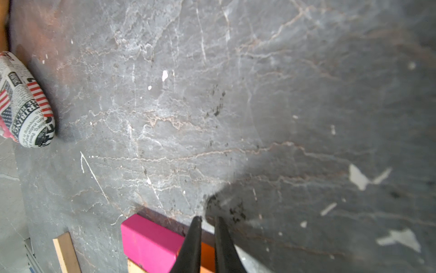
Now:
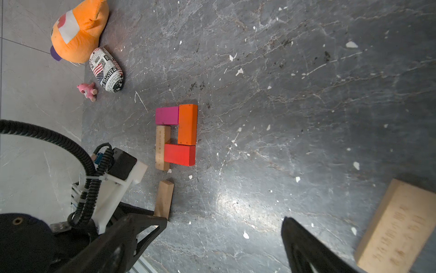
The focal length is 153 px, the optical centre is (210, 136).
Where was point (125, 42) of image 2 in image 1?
[46, 47]
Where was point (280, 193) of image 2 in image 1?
out of view
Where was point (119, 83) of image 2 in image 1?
[47, 133]
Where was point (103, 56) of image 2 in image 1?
[7, 76]
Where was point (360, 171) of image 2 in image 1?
out of view
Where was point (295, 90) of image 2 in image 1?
out of view
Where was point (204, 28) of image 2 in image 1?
[239, 47]
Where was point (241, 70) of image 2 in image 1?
[409, 238]
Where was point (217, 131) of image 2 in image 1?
out of view
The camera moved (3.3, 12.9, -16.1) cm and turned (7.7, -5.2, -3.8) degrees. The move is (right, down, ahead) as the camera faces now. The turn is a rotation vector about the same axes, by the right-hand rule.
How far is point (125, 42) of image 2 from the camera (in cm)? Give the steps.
Match in image 1: (46, 47)
Lens distortion: small, but non-square pixels can throw off triangulation
Depth by eye ≈ 37.8 cm
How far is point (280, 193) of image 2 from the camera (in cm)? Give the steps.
Match in image 1: out of view, so can't triangulate
Depth by eye ≈ 17.7 cm
